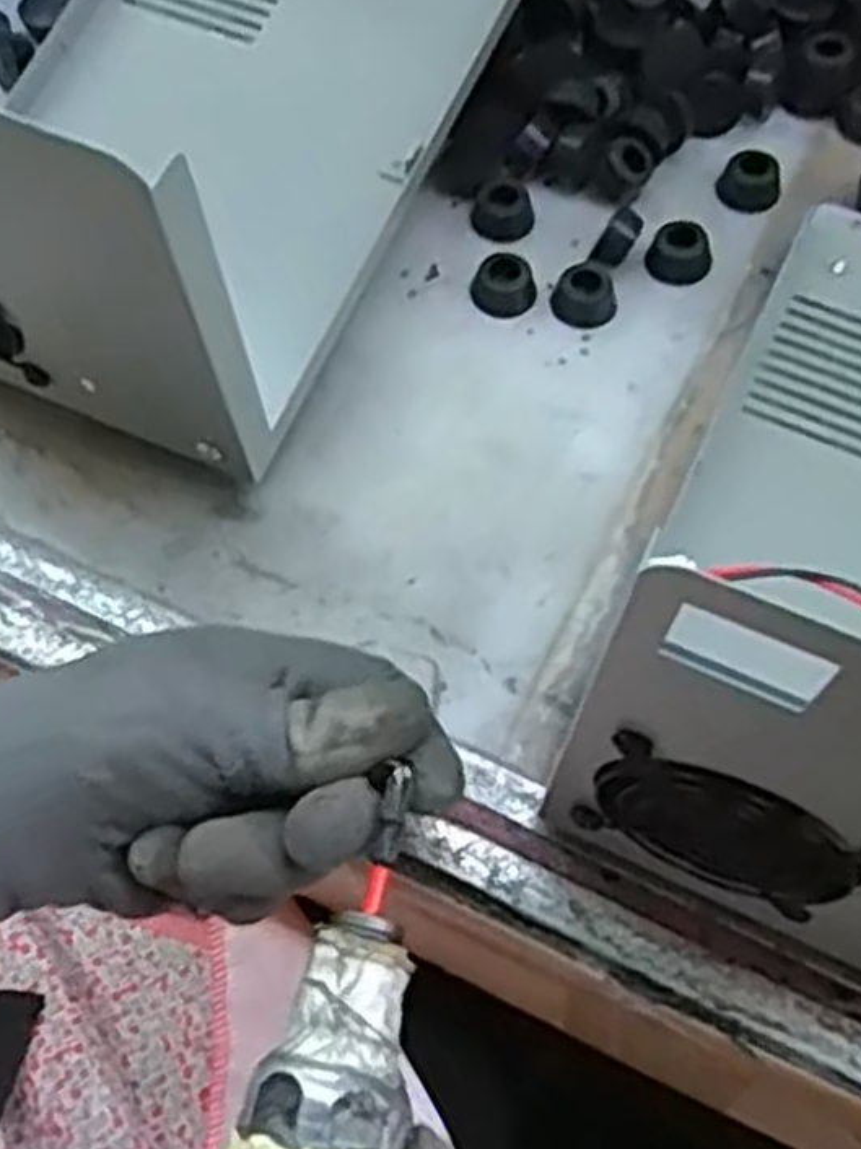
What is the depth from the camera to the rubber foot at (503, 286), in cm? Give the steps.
Edges: (503, 251), (503, 320)
Physical size across the view ≈ 2.6 cm
Size in pixels = 320 - 251 = 69 px
Focal length ≈ 1230 px
Depth = focal length × physical size / size in pixels = 1230 × 2.6 / 69 = 46.3 cm
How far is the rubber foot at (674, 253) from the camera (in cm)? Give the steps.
Edges: (644, 255), (712, 255)
Physical size across the view ≈ 2.6 cm
Size in pixels = 712 - 644 = 68 px
Depth = focal length × physical size / size in pixels = 1230 × 2.6 / 68 = 47.0 cm
